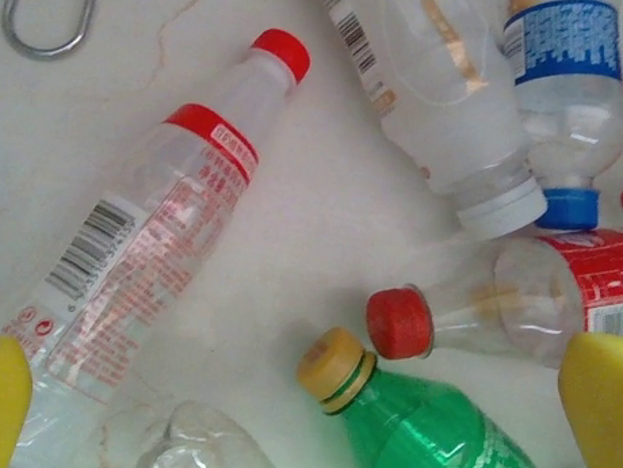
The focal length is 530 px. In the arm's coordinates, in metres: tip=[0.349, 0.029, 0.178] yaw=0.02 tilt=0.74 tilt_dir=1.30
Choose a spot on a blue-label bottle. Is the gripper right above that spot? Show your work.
Blue-label bottle: pixel (562, 71)
Spot straight below the gripper: (206, 326)
Offset right in the image ~ 0.166 m
Offset up in the image ~ 0.119 m
Image right, in the arm's axes = (cos(yaw), sin(yaw)) = (cos(0.02), sin(0.02)) = (1.000, 0.020)
Image up, in the arm's axes = (-sin(yaw), cos(yaw)) = (-0.020, 1.000)
Move = offset right * image right + offset up * image up = 0.166 * (1.000, 0.020) + 0.119 * (-0.020, 1.000) = (0.164, 0.122) m
Goal = tip + move = (0.349, 0.029) + (0.164, 0.122) = (0.513, 0.151) m
Length of the move = sqrt(0.164**2 + 0.122**2) = 0.204 m
Lined up (within 0.02 m)? 0.204 >= 0.02, so no
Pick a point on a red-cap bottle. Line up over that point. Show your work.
Red-cap bottle: pixel (163, 219)
Spot straight below the gripper: (206, 326)
Offset right in the image ~ -0.022 m
Offset up in the image ~ 0.040 m
Image right, in the arm's axes = (cos(yaw), sin(yaw)) = (cos(0.02), sin(0.02)) = (1.000, 0.020)
Image up, in the arm's axes = (-sin(yaw), cos(yaw)) = (-0.020, 1.000)
Move = offset right * image right + offset up * image up = -0.022 * (1.000, 0.020) + 0.040 * (-0.020, 1.000) = (-0.023, 0.040) m
Goal = tip + move = (0.349, 0.029) + (-0.023, 0.040) = (0.326, 0.069) m
Length of the move = sqrt((-0.023)**2 + 0.040**2) = 0.046 m
Lined up to begin with (within 0.02 m)? 0.046 >= 0.02, so no
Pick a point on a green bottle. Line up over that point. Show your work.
Green bottle: pixel (435, 437)
Spot straight below the gripper: (206, 326)
Offset right in the image ~ 0.085 m
Offset up in the image ~ -0.042 m
Image right, in the arm's axes = (cos(yaw), sin(yaw)) = (cos(0.02), sin(0.02)) = (1.000, 0.020)
Image up, in the arm's axes = (-sin(yaw), cos(yaw)) = (-0.020, 1.000)
Move = offset right * image right + offset up * image up = 0.085 * (1.000, 0.020) + (-0.042) * (-0.020, 1.000) = (0.086, -0.040) m
Goal = tip + move = (0.349, 0.029) + (0.086, -0.040) = (0.435, -0.011) m
Length of the move = sqrt(0.086**2 + (-0.040)**2) = 0.095 m
Lined up to begin with (within 0.02 m)? 0.095 >= 0.02, so no
